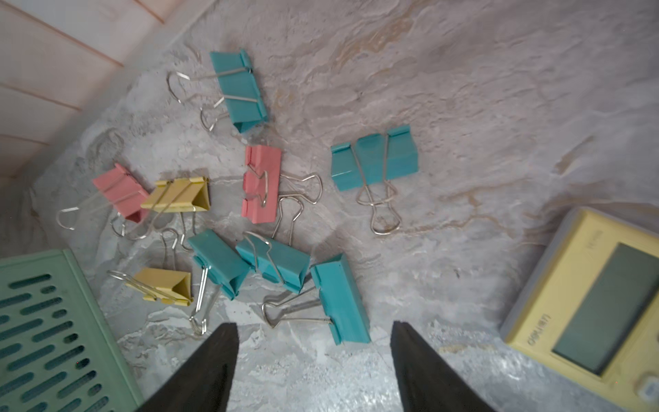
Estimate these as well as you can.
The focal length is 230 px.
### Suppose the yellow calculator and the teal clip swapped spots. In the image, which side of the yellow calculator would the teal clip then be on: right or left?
Right.

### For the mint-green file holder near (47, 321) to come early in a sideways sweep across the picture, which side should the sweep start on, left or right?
Left.

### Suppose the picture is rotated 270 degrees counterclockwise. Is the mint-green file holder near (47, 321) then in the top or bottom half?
Top.

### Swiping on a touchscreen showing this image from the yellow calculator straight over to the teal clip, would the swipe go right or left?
Left.

